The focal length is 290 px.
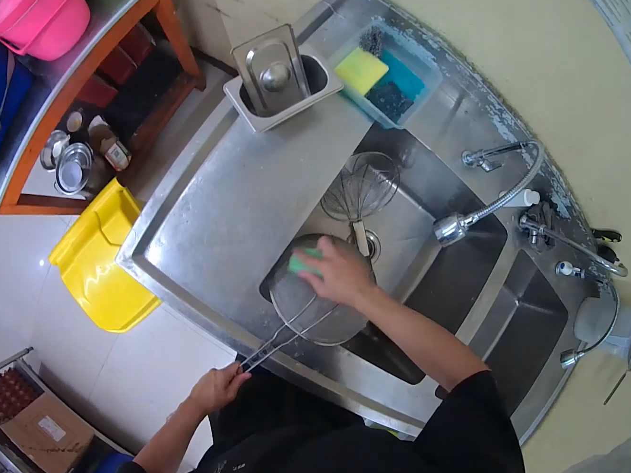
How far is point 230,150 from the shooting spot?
521 millimetres

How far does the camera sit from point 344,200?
876 millimetres

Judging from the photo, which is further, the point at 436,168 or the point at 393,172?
the point at 436,168

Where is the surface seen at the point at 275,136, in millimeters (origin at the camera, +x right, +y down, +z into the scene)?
(-75, -191, 535)

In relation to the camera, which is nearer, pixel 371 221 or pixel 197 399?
pixel 197 399

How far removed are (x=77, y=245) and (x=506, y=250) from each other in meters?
1.260

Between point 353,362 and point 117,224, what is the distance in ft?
2.441

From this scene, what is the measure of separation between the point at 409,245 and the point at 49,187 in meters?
1.518

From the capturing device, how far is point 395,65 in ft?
1.858

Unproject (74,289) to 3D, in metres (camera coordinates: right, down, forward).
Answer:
(-0.781, 0.185, 0.702)

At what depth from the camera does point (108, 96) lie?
98.8 centimetres

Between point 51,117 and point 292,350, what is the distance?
84.2 cm

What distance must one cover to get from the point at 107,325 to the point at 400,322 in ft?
2.906

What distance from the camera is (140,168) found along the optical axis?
4.088ft

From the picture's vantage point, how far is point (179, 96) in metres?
1.183

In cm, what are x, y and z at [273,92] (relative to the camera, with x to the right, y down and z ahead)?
(-7.1, -25.7, 47.2)

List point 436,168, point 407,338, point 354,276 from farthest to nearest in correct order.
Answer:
point 436,168
point 354,276
point 407,338

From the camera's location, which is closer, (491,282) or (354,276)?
(354,276)

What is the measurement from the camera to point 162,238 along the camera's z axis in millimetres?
507

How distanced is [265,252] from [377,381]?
1.261ft

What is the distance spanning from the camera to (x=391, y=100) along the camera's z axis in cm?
55.7

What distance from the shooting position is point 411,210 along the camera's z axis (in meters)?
0.922

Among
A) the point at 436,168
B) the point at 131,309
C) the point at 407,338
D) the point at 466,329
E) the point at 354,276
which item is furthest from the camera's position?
the point at 436,168
